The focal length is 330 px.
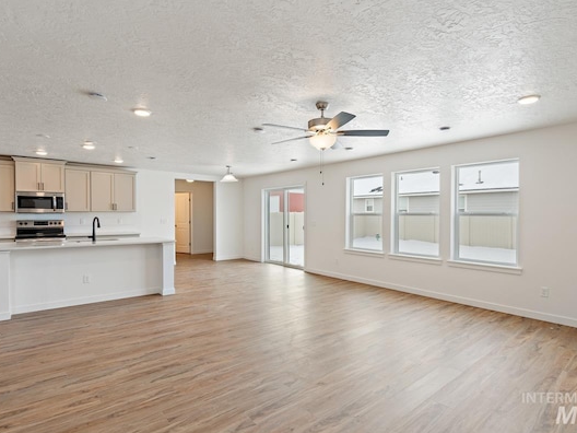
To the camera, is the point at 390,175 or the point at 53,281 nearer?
the point at 53,281

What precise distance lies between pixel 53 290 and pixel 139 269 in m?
1.17

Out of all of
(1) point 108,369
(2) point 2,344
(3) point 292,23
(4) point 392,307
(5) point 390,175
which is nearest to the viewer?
(3) point 292,23

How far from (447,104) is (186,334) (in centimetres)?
378

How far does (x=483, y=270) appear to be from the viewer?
4.79 m

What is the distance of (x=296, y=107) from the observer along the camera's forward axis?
351cm

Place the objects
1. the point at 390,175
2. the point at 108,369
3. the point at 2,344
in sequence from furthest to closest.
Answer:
the point at 390,175 → the point at 2,344 → the point at 108,369

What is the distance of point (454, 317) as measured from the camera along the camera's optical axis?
171 inches

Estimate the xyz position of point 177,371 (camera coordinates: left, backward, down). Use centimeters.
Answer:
(96, -291, 135)

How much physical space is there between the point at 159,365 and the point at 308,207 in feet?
17.6

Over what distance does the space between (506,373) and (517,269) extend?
2.15 metres

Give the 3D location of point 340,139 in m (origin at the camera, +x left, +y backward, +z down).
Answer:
(-0.80, -5.04, -1.17)

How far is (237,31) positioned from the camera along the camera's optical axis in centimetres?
213

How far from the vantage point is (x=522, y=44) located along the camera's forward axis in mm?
2221

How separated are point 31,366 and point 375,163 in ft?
18.7

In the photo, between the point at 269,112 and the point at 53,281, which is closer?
the point at 269,112

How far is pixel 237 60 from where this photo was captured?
2529 millimetres

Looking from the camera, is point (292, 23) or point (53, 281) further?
point (53, 281)

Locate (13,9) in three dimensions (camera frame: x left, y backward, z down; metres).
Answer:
(1.55, -1.94, -1.17)

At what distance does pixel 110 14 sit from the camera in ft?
6.48

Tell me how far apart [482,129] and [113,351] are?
16.6 ft

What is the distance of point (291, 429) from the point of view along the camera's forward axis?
2.11 meters

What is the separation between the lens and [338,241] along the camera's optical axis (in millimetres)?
7150
